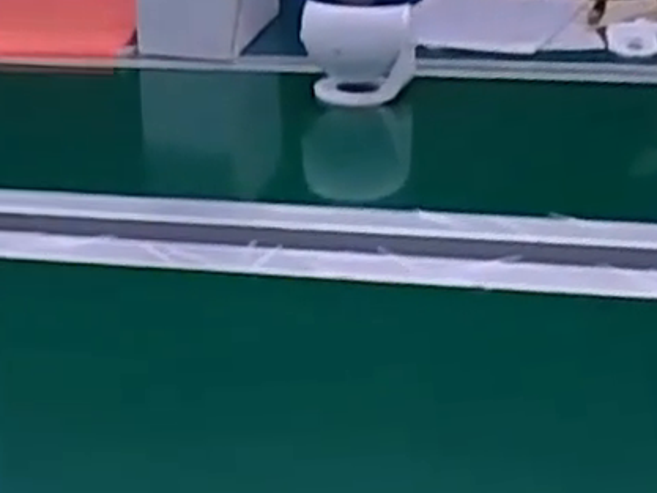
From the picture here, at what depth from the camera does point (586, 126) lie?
4.488 ft

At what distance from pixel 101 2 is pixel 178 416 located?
2.829 feet

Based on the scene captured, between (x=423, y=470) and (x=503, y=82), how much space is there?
1.816ft

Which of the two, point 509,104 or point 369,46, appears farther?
point 509,104

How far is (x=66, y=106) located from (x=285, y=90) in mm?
321

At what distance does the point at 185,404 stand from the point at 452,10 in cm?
78.0

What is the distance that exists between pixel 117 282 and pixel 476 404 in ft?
1.102

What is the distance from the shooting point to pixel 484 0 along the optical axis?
5.093 feet

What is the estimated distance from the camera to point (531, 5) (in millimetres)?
1542

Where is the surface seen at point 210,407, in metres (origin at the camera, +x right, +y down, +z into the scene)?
(-0.106, 0.144, 0.987)

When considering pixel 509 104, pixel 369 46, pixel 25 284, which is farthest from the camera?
pixel 509 104

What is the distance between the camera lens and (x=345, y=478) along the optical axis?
3.260 ft

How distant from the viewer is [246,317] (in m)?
0.994

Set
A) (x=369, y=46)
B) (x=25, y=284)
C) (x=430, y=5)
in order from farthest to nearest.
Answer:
(x=430, y=5)
(x=369, y=46)
(x=25, y=284)

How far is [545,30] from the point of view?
1.411m

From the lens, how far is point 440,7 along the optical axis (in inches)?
60.99

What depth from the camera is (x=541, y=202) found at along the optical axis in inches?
55.89

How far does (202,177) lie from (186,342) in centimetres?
45.9

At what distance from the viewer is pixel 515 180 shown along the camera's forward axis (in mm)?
1413

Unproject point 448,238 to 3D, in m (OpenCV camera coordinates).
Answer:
(0.092, -0.006, 0.868)

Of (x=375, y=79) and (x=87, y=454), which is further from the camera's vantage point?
(x=375, y=79)

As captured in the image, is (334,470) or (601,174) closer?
(334,470)

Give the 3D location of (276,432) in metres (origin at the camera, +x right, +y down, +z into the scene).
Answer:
(-0.047, 0.167, 0.993)
